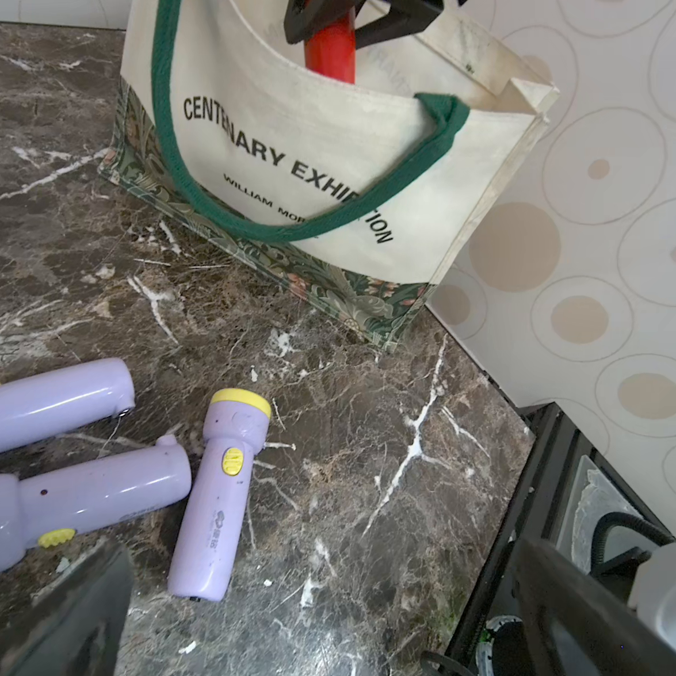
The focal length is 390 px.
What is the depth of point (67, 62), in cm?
42.3
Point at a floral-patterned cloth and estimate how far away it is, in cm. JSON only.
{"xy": [375, 305], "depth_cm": 39.2}
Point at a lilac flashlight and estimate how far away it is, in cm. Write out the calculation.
Pixel: (237, 420)
Edges: (192, 488), (247, 501)
Span in pixels = √((247 - 192)² + (501 - 488)²) = 57 px
True span ≈ 3.5 cm
Depth = focal length × true span / span in pixels = 390 × 3.5 / 57 = 23.9 cm
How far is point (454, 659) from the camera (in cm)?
29.3
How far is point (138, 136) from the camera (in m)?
0.343
